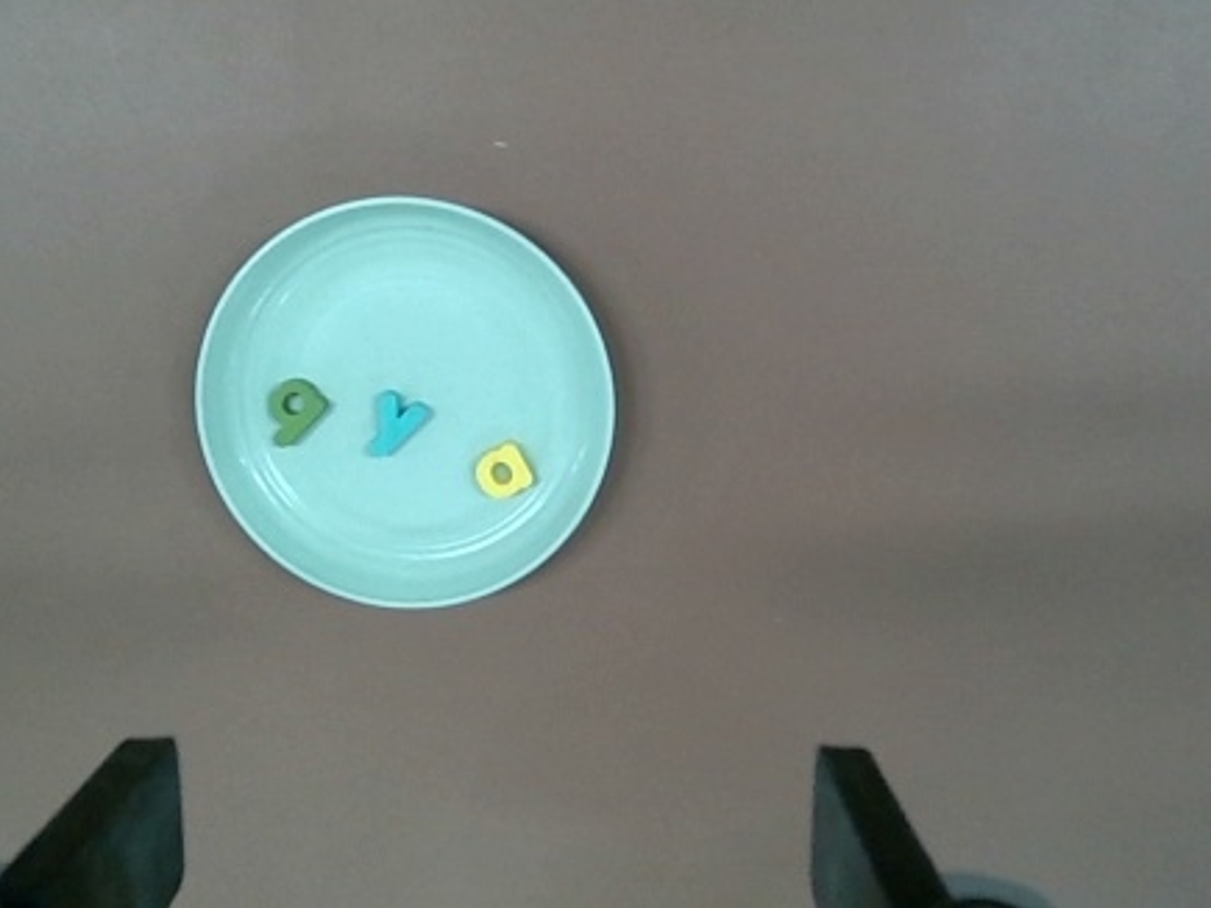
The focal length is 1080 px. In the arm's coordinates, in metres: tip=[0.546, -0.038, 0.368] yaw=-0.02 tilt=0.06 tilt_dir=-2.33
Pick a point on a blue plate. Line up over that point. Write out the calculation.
Blue plate: pixel (413, 296)
Going straight down, the gripper lands at: (576, 385)
Gap right in the image: about -0.078 m
Gap up in the image: about 0.041 m
Image right, in the arm's axes = (cos(yaw), sin(yaw)) = (cos(-0.02), sin(-0.02)) = (1.000, -0.020)
Image up, in the arm's axes = (-sin(yaw), cos(yaw)) = (0.020, 1.000)
Move = gap right * image right + gap up * image up = -0.078 * (1.000, -0.020) + 0.041 * (0.020, 1.000) = (-0.077, 0.043) m
Target = tip + move = (0.546, -0.038) + (-0.077, 0.043) = (0.469, 0.005) m
Distance to move = sqrt((-0.077)^2 + 0.043^2) = 0.088 m
Lined up to begin with (within 0.02 m)? 0.088 >= 0.02, so no
